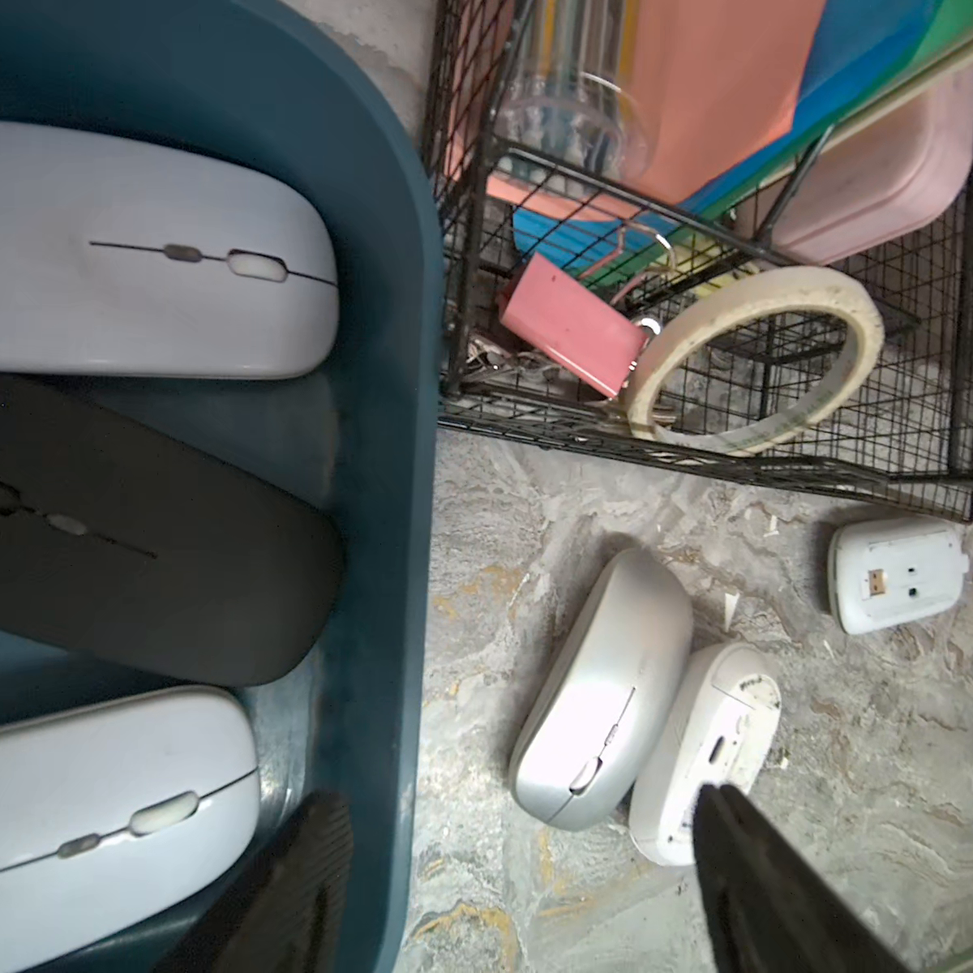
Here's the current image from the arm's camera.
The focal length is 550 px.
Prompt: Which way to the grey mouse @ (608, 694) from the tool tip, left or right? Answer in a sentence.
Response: Compared with the jaws, the grey mouse @ (608, 694) is off to the right.

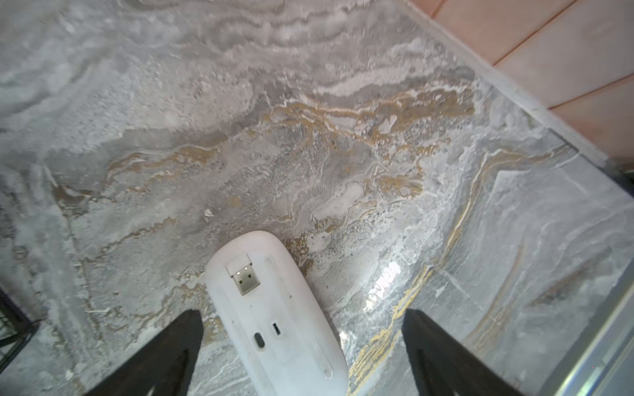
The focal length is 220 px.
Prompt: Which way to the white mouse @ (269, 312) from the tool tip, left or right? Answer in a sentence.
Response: Compared with the jaws, the white mouse @ (269, 312) is off to the left.

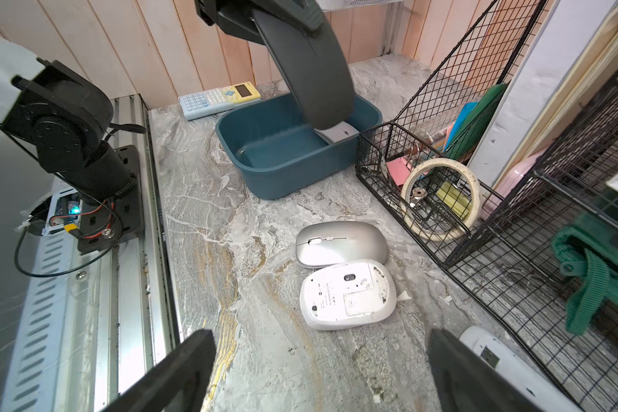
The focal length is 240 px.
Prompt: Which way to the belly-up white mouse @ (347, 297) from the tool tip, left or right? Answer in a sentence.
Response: Compared with the jaws, the belly-up white mouse @ (347, 297) is off to the right.

